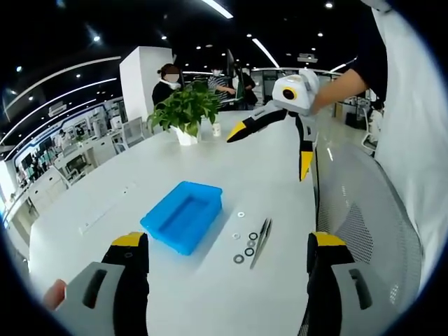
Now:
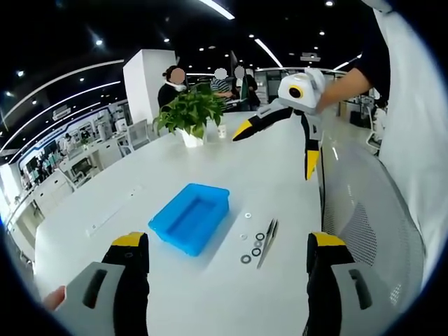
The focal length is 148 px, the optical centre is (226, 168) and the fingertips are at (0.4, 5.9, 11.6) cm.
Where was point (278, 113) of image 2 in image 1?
[273, 114]
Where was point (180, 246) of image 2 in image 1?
[173, 244]
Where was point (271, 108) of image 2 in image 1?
[266, 110]
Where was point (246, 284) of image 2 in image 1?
[239, 284]
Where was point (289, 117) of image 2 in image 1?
[283, 118]
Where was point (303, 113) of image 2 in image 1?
[297, 115]
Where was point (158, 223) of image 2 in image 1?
[150, 221]
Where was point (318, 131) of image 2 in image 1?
[312, 132]
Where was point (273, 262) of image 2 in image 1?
[266, 262]
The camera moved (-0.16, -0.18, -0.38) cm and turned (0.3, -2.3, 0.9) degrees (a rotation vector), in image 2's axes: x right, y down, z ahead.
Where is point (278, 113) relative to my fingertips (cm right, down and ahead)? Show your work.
In image 1: (273, 114)
Lens distortion: small
Without the rotation = (273, 114) rotated by (-0.3, 2.3, -0.9) degrees = (279, 113)
Shift in x = 279 - 278 = 1 px, too small to triangulate
Estimated depth ≈ 26.1 cm
Right of the camera ≈ 10.1 cm
Down from the camera ≈ -10.8 cm
Offset = (right, down, depth) - fingertips = (10.1, -10.8, 26.1) - (0.4, 5.9, 11.6) = (9.7, -16.7, 14.5) cm
Between the fingers? no
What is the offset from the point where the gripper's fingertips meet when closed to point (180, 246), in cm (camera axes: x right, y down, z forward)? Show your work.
In image 1: (173, 244)
Lens distortion: too large to triangulate
Estimated depth ≈ 22.7 cm
Right of the camera ≈ -8.1 cm
Down from the camera ≈ 13.7 cm
Offset = (right, down, depth) - fingertips = (-8.1, 13.7, 22.7) - (0.4, 5.9, 11.6) = (-8.5, 7.8, 11.1) cm
Between the fingers? no
